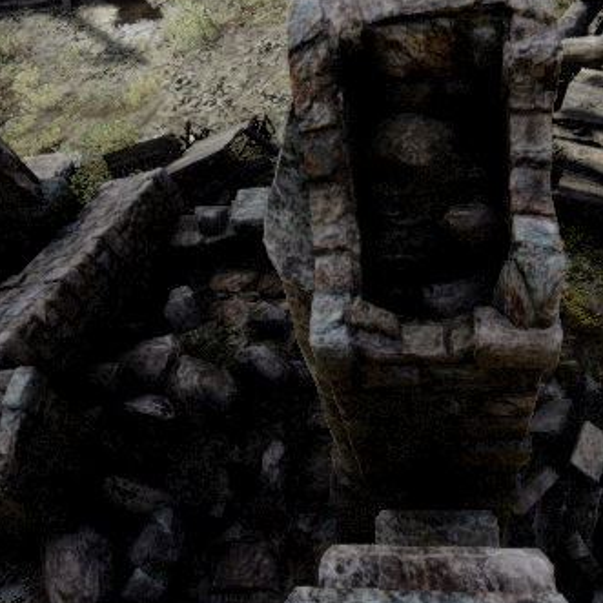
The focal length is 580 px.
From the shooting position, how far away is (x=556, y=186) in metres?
11.5

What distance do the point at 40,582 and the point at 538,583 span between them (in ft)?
23.3

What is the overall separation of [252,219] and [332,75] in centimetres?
652

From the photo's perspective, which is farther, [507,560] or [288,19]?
[288,19]

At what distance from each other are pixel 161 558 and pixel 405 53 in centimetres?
601

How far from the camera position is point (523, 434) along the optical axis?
12.6 ft

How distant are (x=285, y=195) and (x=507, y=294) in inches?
55.5

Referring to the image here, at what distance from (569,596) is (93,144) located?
1528cm

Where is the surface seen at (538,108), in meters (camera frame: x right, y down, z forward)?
(1.18, -0.93, 2.90)

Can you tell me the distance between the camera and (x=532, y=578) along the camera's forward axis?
195cm

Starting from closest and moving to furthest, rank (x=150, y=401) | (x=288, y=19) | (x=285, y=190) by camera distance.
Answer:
(x=288, y=19) < (x=285, y=190) < (x=150, y=401)

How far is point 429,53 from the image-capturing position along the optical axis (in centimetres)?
305

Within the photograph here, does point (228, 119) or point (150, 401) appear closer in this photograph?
point (150, 401)

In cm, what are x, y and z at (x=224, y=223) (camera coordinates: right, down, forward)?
(-119, -121, 1017)

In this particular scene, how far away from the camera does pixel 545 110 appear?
2.90m

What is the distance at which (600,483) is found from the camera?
700 cm

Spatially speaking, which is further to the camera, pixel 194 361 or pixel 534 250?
pixel 194 361

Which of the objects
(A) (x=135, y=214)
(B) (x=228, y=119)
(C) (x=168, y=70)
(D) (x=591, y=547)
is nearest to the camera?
(D) (x=591, y=547)

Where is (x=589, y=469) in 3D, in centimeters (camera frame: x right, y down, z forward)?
(374, 217, 694)

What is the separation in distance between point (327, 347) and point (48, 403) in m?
4.73

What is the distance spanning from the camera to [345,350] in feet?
10.6

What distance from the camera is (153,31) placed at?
2005cm

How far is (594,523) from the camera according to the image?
6.63 m
